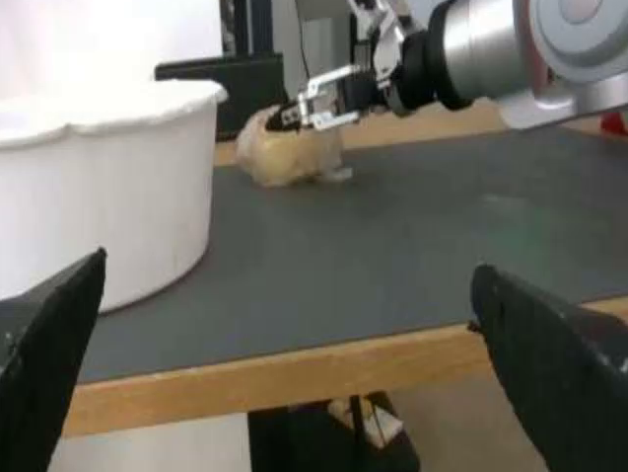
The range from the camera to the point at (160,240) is 0.31 m.
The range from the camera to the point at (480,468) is 1.37 m.
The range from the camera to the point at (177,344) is 0.28 m.
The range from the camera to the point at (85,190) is 0.27 m.
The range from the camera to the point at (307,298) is 0.32 m.
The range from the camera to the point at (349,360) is 0.28 m.
